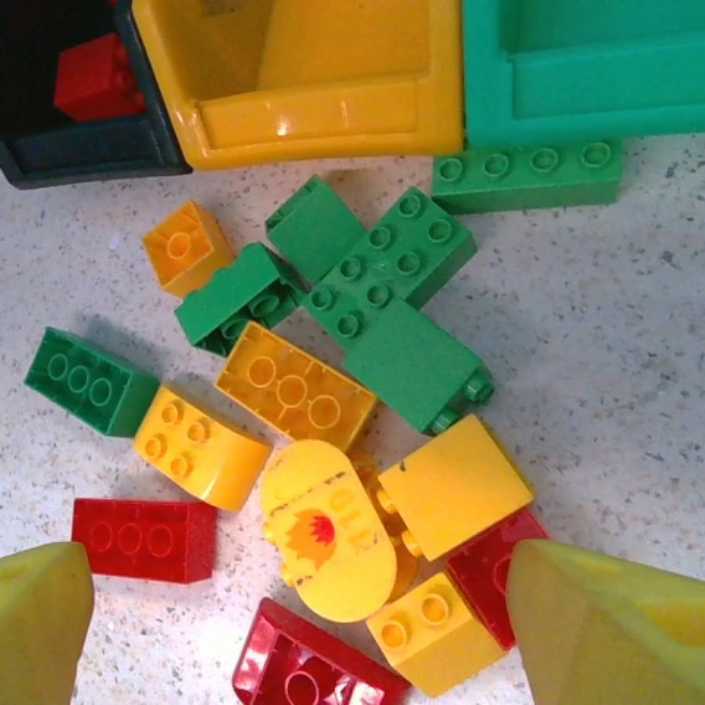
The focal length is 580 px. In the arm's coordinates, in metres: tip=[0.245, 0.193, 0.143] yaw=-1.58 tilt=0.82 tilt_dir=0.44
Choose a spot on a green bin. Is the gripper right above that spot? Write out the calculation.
Green bin: pixel (611, 96)
Going straight down, the gripper lands at: (433, 539)
Error right in the image ≈ 0.068 m
Error up in the image ≈ 0.133 m
Image right, in the arm's axes = (cos(yaw), sin(yaw)) = (cos(-1.58), sin(-1.58)) = (-0.009, -1.000)
Image up, in the arm's axes = (-sin(yaw), cos(yaw)) = (1.000, -0.009)
Move = error right × image right + error up × image up = 0.068 × (-0.009, -1.000) + 0.133 × (1.000, -0.009) = (0.132, -0.069) m
Target = tip + move = (0.245, 0.193) + (0.132, -0.069) = (0.377, 0.124) m
Length of the move = √(0.132² + (-0.069)²) = 0.149 m
Lined up (within 0.02 m)? 0.149 ≥ 0.02, so no
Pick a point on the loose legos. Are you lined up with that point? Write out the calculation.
Loose legos: pixel (295, 388)
Going straight down, the gripper lands at: (433, 539)
Error right in the image ≈ -0.053 m
Error up in the image ≈ 0.057 m
Image right, in the arm's axes = (cos(yaw), sin(yaw)) = (cos(-1.58), sin(-1.58)) = (-0.009, -1.000)
Image up, in the arm's axes = (-sin(yaw), cos(yaw)) = (1.000, -0.009)
Move = error right × image right + error up × image up = -0.053 × (-0.009, -1.000) + 0.057 × (1.000, -0.009) = (0.057, 0.052) m
Target = tip + move = (0.245, 0.193) + (0.057, 0.052) = (0.302, 0.245) m
Length of the move = √(0.057² + 0.052²) = 0.077 m
Lined up (within 0.02 m)? 0.077 ≥ 0.02, so no
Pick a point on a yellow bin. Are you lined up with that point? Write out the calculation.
Yellow bin: pixel (303, 103)
Going straight down, the gripper lands at: (433, 539)
Error right in the image ≈ -0.033 m
Error up in the image ≈ 0.161 m
Image right, in the arm's axes = (cos(yaw), sin(yaw)) = (cos(-1.58), sin(-1.58)) = (-0.009, -1.000)
Image up, in the arm's axes = (-sin(yaw), cos(yaw)) = (1.000, -0.009)
Move = error right × image right + error up × image up = -0.033 × (-0.009, -1.000) + 0.161 × (1.000, -0.009) = (0.161, 0.032) m
Target = tip + move = (0.245, 0.193) + (0.161, 0.032) = (0.406, 0.225) m
Length of the move = √(0.161² + 0.032²) = 0.164 m
Lined up (within 0.02 m)? 0.164 ≥ 0.02, so no
